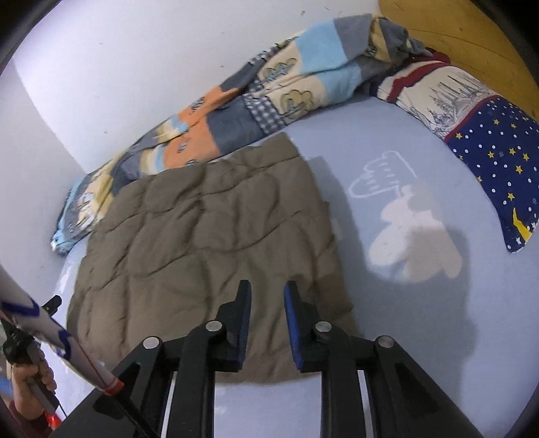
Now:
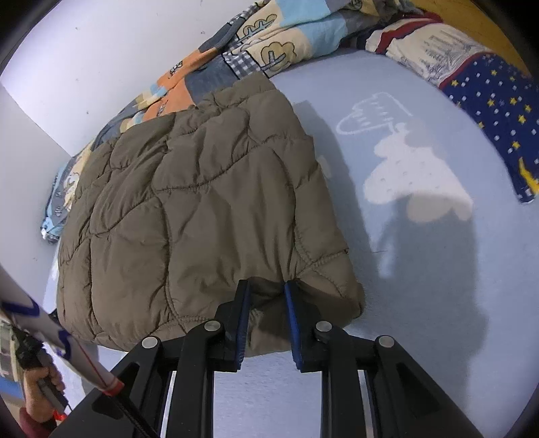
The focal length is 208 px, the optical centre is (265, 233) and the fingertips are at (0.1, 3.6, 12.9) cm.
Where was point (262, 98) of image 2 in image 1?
[289, 168]
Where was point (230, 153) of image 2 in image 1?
[263, 224]
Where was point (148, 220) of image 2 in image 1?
[190, 274]
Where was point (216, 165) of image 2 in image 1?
[252, 235]
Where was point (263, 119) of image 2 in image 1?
[291, 192]
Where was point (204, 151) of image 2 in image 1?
[241, 219]
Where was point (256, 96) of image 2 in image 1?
[284, 164]
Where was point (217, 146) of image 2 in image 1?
[251, 217]
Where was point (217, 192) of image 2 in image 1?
[254, 260]
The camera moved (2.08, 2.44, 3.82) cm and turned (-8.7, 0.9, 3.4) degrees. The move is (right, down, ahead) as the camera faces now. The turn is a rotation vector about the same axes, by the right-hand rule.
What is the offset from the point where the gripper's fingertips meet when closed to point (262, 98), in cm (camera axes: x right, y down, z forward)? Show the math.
Match in image 1: (289, 168)
Lens distortion: too large to triangulate
Depth ~ 17.1 cm
Right of the camera ~ -0.3 cm
Down from the camera ~ -13.1 cm
Offset = (right, down, depth) - fingertips = (-0.3, -13.1, 17.1) - (0.1, 3.6, 12.9) = (-0.4, -16.7, 4.2) cm
If I closed now, would that point be between the fingertips? no
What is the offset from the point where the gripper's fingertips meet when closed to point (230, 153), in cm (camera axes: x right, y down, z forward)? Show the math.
Match in image 1: (263, 224)
Lens distortion: too large to triangulate
Depth ~ 14.4 cm
Right of the camera ~ -2.6 cm
Down from the camera ~ -5.9 cm
Offset = (right, down, depth) - fingertips = (-2.6, -5.9, 14.4) - (0.1, 3.6, 12.9) = (-2.7, -9.5, 1.5) cm
If I closed now, would that point be between the fingertips? no
